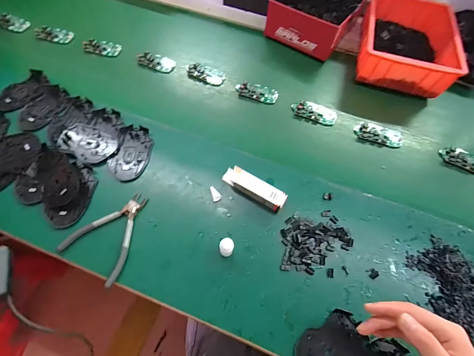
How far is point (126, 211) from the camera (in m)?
0.423
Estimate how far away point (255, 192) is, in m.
0.446
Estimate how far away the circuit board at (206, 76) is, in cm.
62.0
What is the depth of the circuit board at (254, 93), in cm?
59.5
